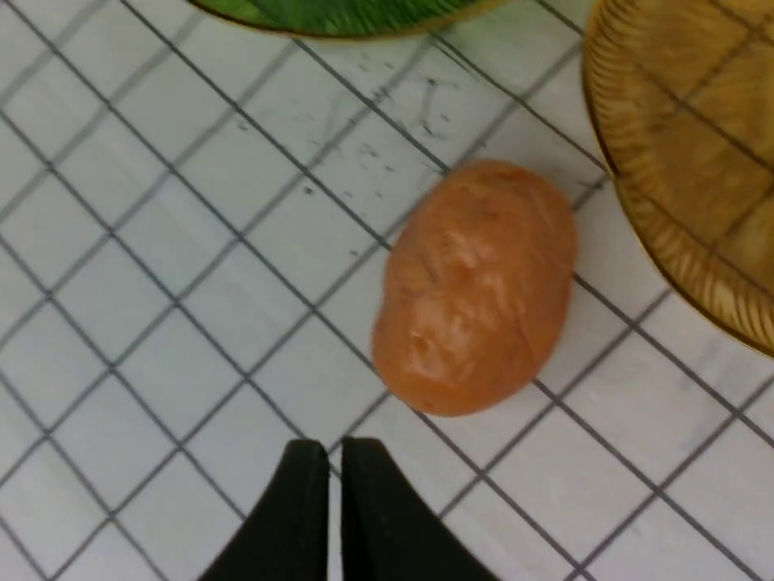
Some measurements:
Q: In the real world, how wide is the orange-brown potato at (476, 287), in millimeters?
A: It's about 62 mm across.
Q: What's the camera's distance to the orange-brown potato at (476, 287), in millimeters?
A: Approximately 236 mm.
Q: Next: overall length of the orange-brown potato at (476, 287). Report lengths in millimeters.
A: Somewhere around 91 mm.
